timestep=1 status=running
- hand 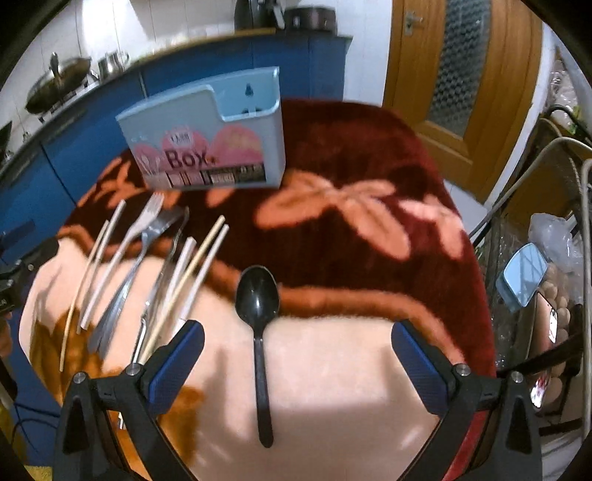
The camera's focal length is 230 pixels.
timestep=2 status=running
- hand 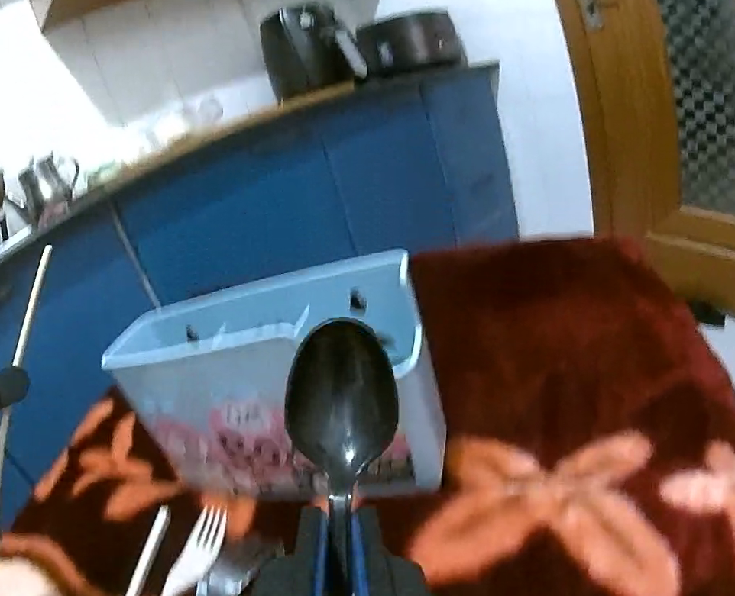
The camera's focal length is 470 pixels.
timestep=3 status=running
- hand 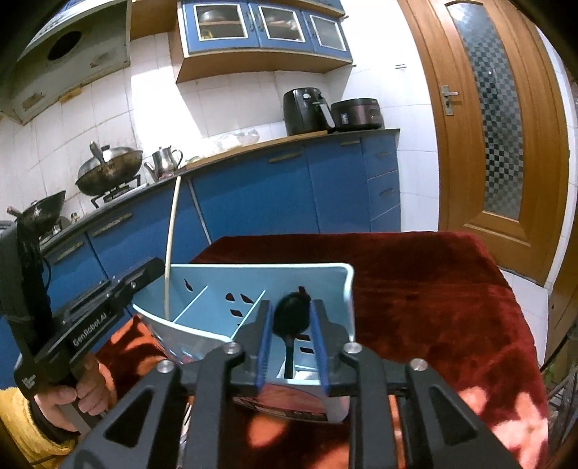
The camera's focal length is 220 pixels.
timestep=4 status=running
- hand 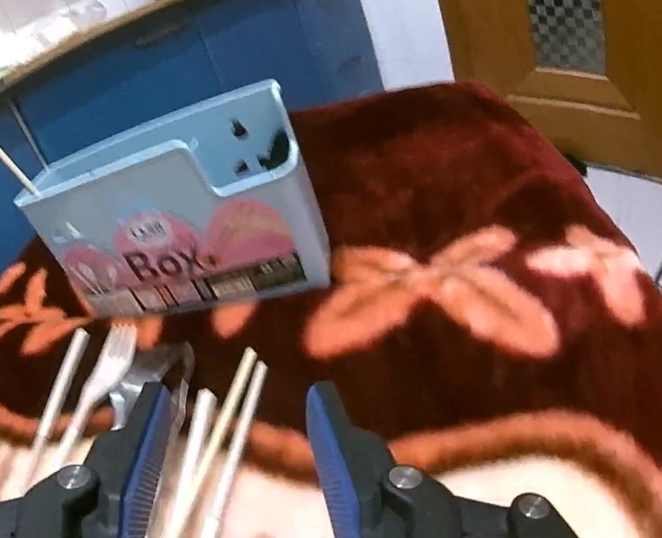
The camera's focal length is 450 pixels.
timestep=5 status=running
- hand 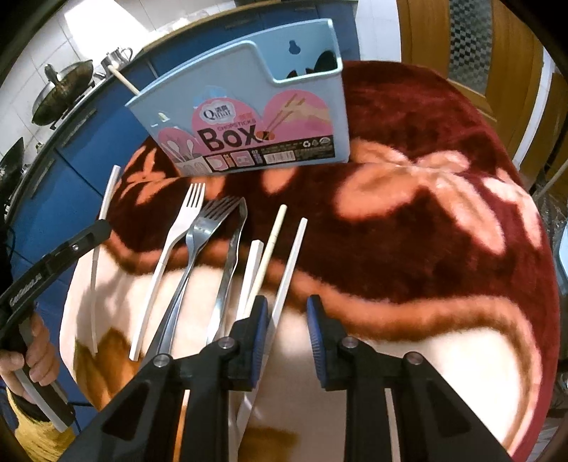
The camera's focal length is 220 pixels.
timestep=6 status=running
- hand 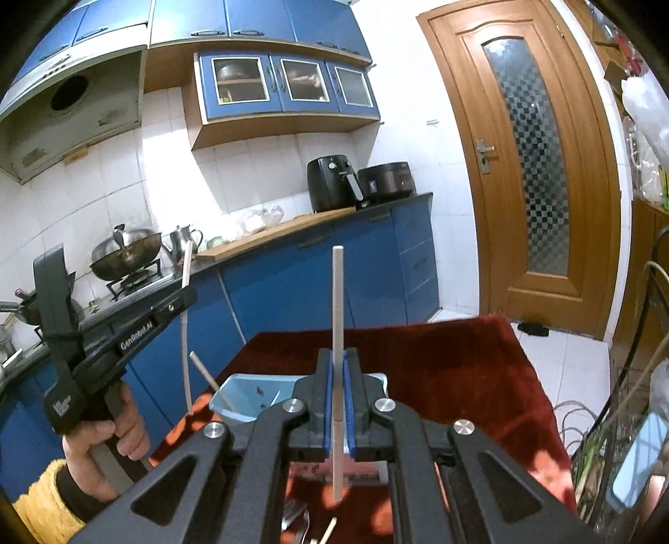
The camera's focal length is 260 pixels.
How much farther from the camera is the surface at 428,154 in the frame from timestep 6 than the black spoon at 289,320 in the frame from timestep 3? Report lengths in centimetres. 114.8 cm.
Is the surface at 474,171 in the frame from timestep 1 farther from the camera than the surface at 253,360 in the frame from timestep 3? Yes.
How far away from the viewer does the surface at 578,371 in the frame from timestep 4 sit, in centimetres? Around 19.0 cm.
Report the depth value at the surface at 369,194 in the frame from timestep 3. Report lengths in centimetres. Around 114.6 cm.
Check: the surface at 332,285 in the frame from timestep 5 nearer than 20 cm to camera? Yes.
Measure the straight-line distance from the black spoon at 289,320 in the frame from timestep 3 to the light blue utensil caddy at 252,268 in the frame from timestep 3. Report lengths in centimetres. Around 5.0 cm.
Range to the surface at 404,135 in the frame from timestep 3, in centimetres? Around 111.7 cm.
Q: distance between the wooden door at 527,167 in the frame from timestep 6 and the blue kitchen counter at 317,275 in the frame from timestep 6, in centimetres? Around 116.2 cm.
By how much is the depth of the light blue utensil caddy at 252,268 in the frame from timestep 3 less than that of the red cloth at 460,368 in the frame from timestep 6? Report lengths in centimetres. 19.0 cm.
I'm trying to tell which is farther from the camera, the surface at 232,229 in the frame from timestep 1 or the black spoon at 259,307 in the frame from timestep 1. The surface at 232,229 in the frame from timestep 1.
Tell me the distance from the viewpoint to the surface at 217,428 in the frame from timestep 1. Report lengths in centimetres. Around 10.6 cm.
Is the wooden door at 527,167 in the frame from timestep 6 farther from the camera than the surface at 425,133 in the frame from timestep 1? No.
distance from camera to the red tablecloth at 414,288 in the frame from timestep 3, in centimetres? Around 24.2 cm.
